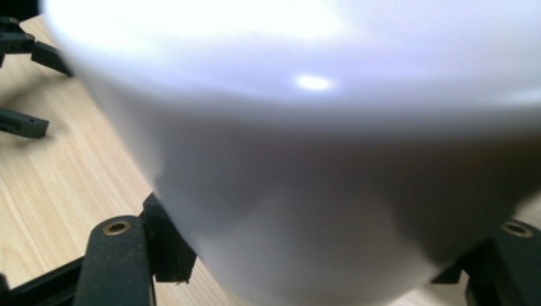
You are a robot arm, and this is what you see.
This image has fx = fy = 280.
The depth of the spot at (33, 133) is 24.0 cm.
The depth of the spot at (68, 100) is 28.2 cm.
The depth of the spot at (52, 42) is 36.0 cm.
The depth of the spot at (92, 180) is 21.7 cm.
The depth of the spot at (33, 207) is 20.6 cm.
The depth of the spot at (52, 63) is 29.5 cm.
